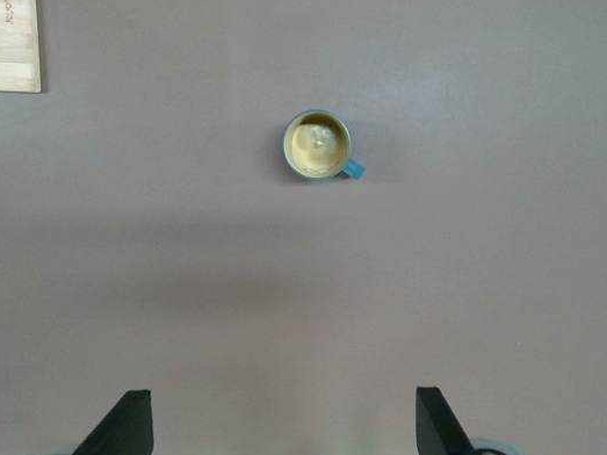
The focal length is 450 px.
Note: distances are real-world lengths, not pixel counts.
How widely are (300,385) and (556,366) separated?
391 millimetres

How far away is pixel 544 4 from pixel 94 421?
0.896 meters

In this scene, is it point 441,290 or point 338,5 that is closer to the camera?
point 338,5

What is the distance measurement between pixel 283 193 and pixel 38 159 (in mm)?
352

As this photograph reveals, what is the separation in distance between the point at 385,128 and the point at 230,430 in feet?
1.704

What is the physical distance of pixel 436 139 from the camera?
0.614 m

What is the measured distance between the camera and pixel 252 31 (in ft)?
1.972

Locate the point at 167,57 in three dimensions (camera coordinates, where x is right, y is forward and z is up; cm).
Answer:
(-18.3, 61.2, 23.0)

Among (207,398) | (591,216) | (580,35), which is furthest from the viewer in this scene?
(207,398)

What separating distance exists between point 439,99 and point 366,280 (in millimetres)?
272

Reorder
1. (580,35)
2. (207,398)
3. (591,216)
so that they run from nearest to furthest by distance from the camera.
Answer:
(580,35) < (591,216) < (207,398)

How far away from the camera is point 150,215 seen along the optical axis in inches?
25.65

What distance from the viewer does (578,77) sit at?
59.1 centimetres

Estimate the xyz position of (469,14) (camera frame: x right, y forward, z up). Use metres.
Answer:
(0.218, 0.584, 0.280)

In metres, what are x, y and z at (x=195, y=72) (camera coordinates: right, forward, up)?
(-0.146, 0.614, 0.210)

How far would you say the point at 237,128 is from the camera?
624 mm

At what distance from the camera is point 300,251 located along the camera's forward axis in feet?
2.136

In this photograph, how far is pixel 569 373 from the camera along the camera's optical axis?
665mm

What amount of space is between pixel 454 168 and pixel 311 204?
0.673 feet

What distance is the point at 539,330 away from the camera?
2.150 feet

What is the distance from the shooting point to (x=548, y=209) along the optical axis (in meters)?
0.623

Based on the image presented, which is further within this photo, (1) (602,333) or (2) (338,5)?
(1) (602,333)

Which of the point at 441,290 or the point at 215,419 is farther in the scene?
the point at 215,419
